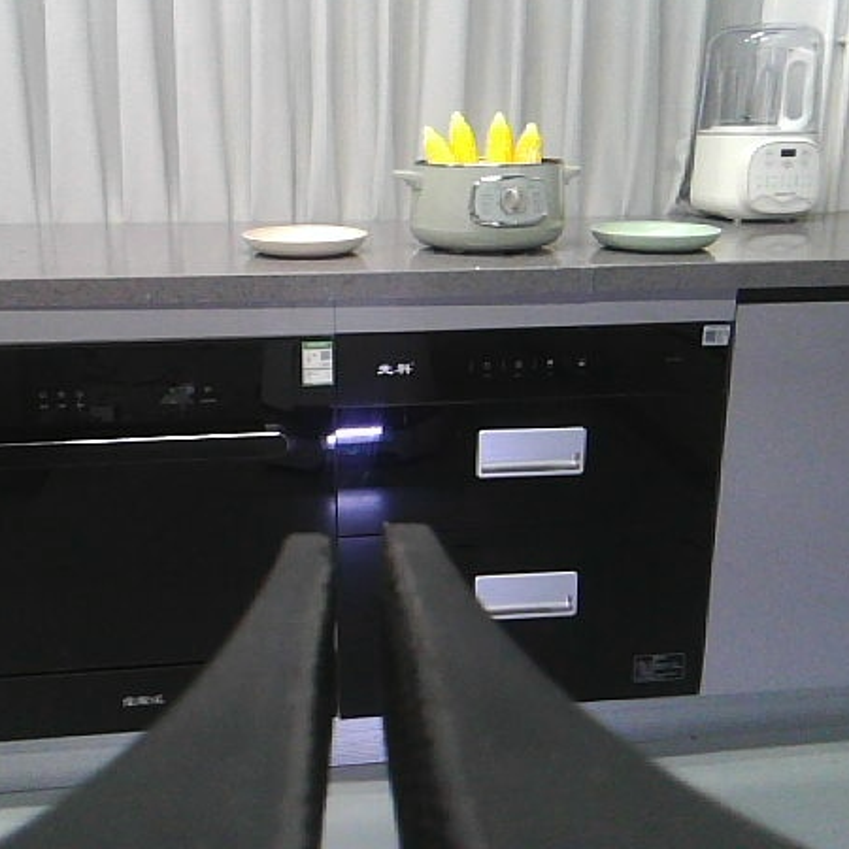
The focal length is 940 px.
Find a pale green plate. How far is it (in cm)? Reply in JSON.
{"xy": [657, 234], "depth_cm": 154.8}
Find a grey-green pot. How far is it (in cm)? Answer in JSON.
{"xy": [487, 208], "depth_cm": 138.3}
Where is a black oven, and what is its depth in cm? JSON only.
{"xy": [112, 512], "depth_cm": 135.2}
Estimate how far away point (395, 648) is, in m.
0.111
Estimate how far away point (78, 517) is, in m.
1.349
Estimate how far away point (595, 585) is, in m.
1.474
